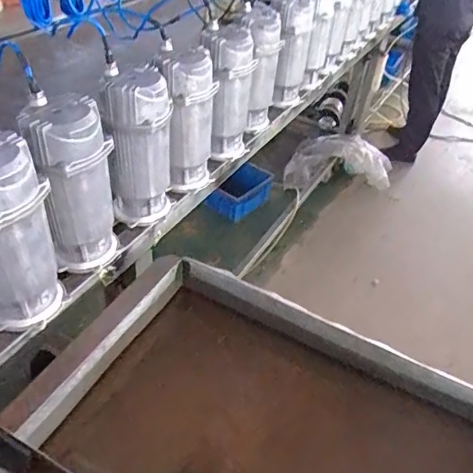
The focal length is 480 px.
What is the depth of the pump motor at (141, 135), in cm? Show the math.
Opposite edges: (133, 67), (150, 224)
Actual size ≈ 31.2 cm
Apparent size = sqrt((150 - 133)^2 + (224 - 67)^2) = 158 px
Depth = focal length * actual size / apparent size = 480 * 31.2 / 158 = 94.8 cm
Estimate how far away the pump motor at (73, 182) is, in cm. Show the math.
Opposite edges: (54, 98), (105, 264)
Actual size ≈ 30.0 cm
Apparent size = sqrt((105 - 54)^2 + (264 - 98)^2) = 174 px
Depth = focal length * actual size / apparent size = 480 * 30.0 / 174 = 82.8 cm
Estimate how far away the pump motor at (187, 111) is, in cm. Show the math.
Opposite edges: (183, 50), (201, 187)
Actual size ≈ 29.9 cm
Apparent size = sqrt((201 - 183)^2 + (187 - 50)^2) = 138 px
Depth = focal length * actual size / apparent size = 480 * 29.9 / 138 = 104.0 cm
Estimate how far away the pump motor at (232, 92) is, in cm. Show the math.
Opposite edges: (226, 25), (239, 157)
Actual size ≈ 32.6 cm
Apparent size = sqrt((239 - 226)^2 + (157 - 25)^2) = 133 px
Depth = focal length * actual size / apparent size = 480 * 32.6 / 133 = 117.7 cm
